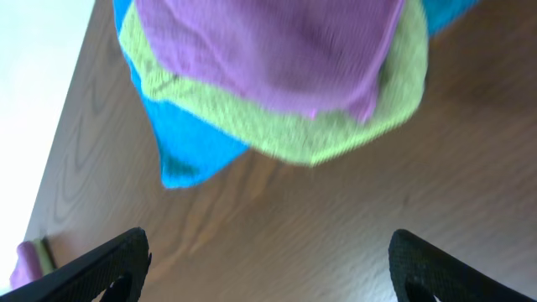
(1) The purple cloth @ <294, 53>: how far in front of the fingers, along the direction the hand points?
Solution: about 0.089 m
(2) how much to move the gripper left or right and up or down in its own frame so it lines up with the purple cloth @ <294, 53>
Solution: right 0.015 m; up 0.057 m
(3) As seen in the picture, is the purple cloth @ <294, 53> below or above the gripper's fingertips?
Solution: above
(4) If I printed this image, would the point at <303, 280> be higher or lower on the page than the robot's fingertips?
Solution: lower
